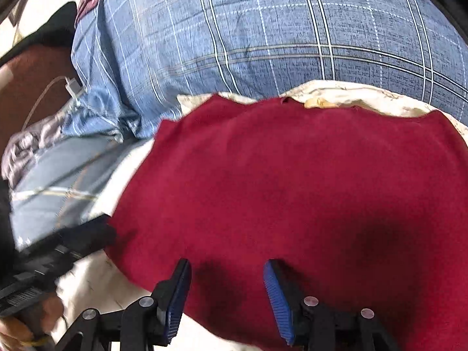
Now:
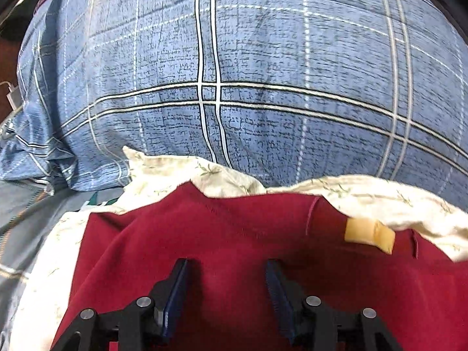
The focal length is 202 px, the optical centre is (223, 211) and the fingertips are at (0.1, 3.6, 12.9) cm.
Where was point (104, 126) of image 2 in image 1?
[165, 85]
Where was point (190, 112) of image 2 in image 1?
[214, 70]
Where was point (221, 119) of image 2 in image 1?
[229, 69]
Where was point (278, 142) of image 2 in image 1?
[260, 75]
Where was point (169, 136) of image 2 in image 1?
[204, 84]
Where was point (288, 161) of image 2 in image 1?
[269, 84]
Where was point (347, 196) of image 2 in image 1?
[305, 95]
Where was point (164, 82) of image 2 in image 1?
[198, 57]
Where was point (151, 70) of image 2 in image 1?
[189, 52]
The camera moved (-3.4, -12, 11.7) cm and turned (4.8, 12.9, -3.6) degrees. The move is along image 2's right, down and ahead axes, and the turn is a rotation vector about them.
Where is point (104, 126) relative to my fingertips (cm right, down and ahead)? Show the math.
Match in image 1: (165, 85)
Lens distortion: too large to triangulate
Depth by eye: about 17.8 cm
Right of the camera: about -13.0 cm
Down from the camera: about -9.3 cm
Offset = (right, down, depth) - fingertips = (-13.0, -9.3, 17.8) - (0.1, 3.6, 12.9) = (-13.1, -12.9, 4.9) cm
Would the fingertips close on that exact spot? no
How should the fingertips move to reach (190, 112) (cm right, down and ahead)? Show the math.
Match in image 1: (214, 70)
Lens distortion: too large to triangulate
Depth by eye: about 15.1 cm
Right of the camera: about -2.8 cm
Down from the camera: about -8.1 cm
Offset = (right, down, depth) - fingertips = (-2.8, -8.1, 15.1) - (0.1, 3.6, 12.9) = (-2.9, -11.7, 2.2) cm
Would the fingertips close on that exact spot? no
